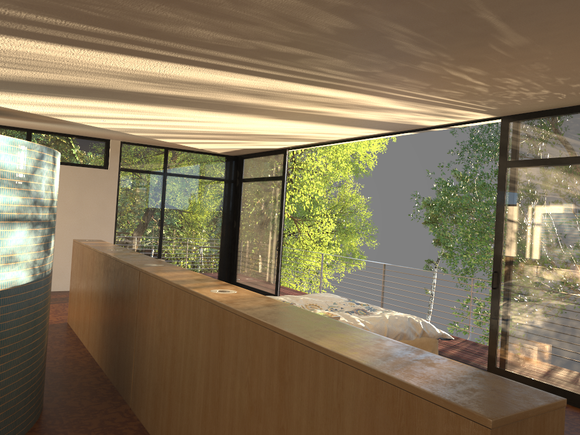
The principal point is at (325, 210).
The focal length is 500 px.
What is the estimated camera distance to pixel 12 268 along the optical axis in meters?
2.75

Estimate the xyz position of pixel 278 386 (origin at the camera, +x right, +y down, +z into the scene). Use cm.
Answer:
(-17, 66, 187)

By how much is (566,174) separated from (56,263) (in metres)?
7.29

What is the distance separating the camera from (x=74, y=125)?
3.82 meters

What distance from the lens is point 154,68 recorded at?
1.86 metres

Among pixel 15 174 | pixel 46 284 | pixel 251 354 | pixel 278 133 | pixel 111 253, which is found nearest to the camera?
pixel 251 354

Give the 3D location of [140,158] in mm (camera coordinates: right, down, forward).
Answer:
(-3177, -892, 8633)

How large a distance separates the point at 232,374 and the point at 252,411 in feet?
0.74

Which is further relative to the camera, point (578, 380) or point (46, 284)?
point (578, 380)

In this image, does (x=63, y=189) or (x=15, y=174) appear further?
(x=63, y=189)

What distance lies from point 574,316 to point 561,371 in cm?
48

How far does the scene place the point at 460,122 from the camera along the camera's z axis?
5197 mm

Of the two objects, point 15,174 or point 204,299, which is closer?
point 204,299

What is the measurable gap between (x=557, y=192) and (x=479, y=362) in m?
1.98

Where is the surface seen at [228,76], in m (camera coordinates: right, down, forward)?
(-0.40, -0.56, 2.09)

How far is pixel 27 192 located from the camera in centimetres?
284

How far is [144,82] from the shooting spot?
6.93ft

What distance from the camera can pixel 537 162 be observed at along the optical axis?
14.6ft

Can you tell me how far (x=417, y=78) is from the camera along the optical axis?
7.95 feet

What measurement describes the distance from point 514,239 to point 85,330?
13.9 ft

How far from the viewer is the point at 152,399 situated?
10.1ft

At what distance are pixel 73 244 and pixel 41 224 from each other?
3017 mm

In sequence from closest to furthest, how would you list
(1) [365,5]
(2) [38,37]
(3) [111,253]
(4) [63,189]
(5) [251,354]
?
(1) [365,5] < (2) [38,37] < (5) [251,354] < (3) [111,253] < (4) [63,189]
